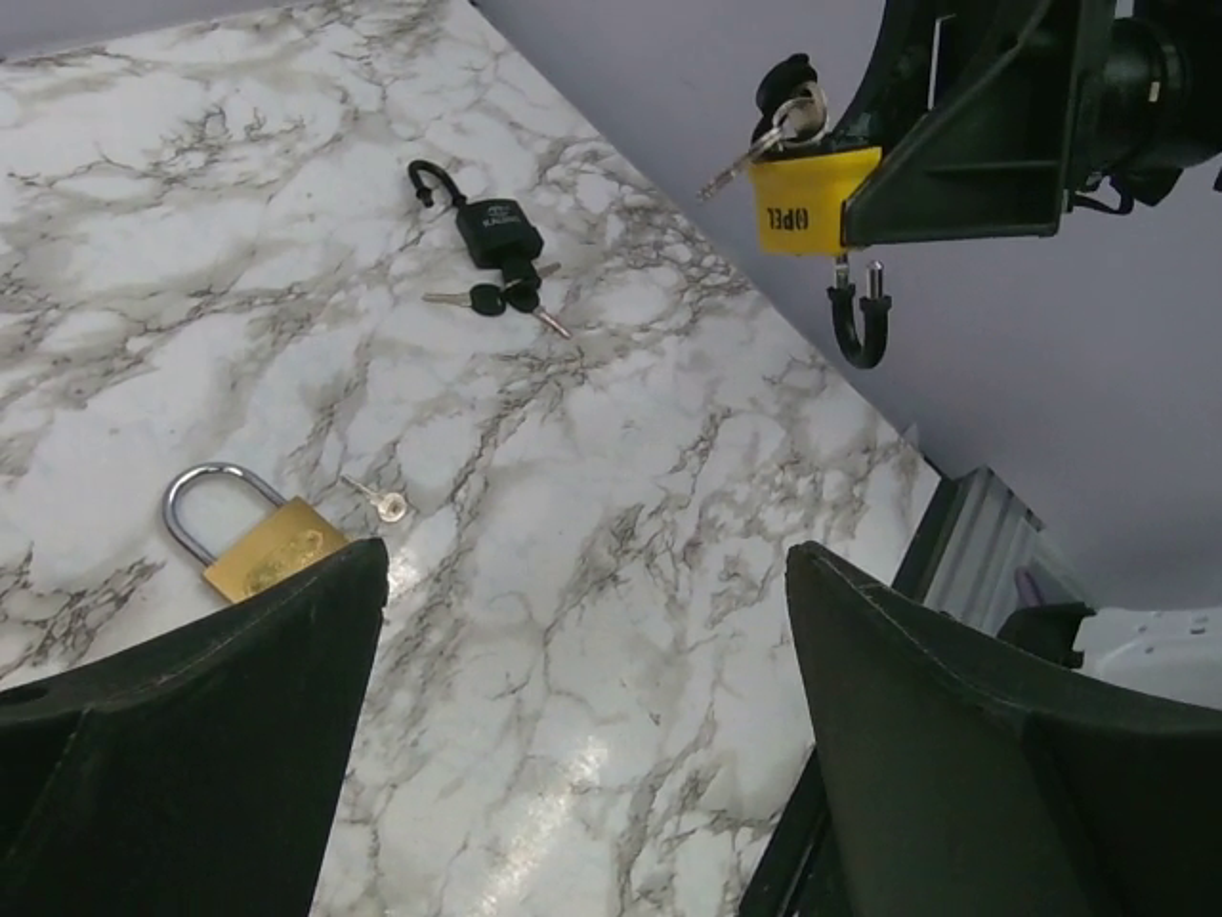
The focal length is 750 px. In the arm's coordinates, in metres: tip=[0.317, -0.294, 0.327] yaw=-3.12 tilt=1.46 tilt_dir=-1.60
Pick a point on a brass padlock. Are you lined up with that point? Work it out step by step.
Brass padlock: pixel (268, 545)
Going straight down, the gripper lands at: (337, 795)
Error right in the picture ≈ -0.063 m
Error up in the picture ≈ 0.117 m
Picture right, in the arm's axes = (cos(yaw), sin(yaw)) = (cos(-3.12), sin(-3.12)) = (-1.000, -0.022)
Picture up, in the arm's axes = (-sin(yaw), cos(yaw)) = (0.022, -1.000)
Move = error right × picture right + error up × picture up = -0.063 × (-1.000, -0.022) + 0.117 × (0.022, -1.000) = (0.066, -0.116) m
Goal = tip + move = (0.317, -0.294) + (0.066, -0.116) = (0.383, -0.410) m
Length of the move = √(0.066² + (-0.116)²) = 0.133 m
Lined up (within 0.02 m)? 0.133 ≥ 0.02, so no
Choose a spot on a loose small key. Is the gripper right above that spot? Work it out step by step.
Loose small key: pixel (390, 505)
Going straight down, the gripper lands at: (337, 795)
Error right in the picture ≈ -0.001 m
Error up in the picture ≈ 0.167 m
Picture right, in the arm's axes = (cos(yaw), sin(yaw)) = (cos(-3.12), sin(-3.12)) = (-1.000, -0.022)
Picture up, in the arm's axes = (-sin(yaw), cos(yaw)) = (0.022, -1.000)
Move = error right × picture right + error up × picture up = -0.001 × (-1.000, -0.022) + 0.167 × (0.022, -1.000) = (0.005, -0.167) m
Goal = tip + move = (0.317, -0.294) + (0.005, -0.167) = (0.322, -0.461) m
Length of the move = √(0.005² + (-0.167)²) = 0.167 m
Lined up (within 0.02 m)? 0.167 ≥ 0.02, so no
